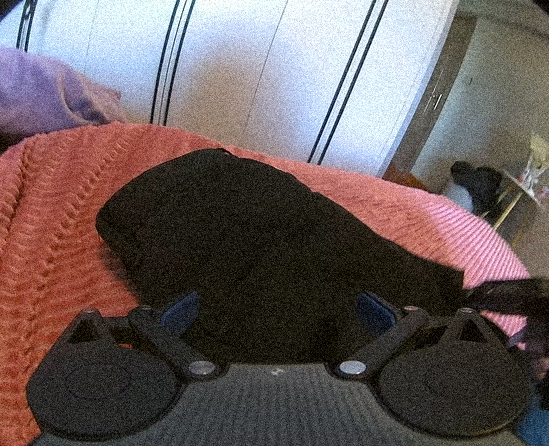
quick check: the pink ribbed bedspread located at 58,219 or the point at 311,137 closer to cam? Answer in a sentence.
The pink ribbed bedspread located at 58,219 is closer.
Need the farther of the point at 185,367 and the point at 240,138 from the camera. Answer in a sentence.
The point at 240,138 sits farther back.
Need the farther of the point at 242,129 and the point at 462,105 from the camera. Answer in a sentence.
The more distant is the point at 462,105.
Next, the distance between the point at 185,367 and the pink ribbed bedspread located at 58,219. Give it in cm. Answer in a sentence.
It's about 23.9 cm.
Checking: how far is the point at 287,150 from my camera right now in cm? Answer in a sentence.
The depth is 130.4 cm.
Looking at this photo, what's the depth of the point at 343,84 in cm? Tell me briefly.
Somewhere near 111.4 cm.
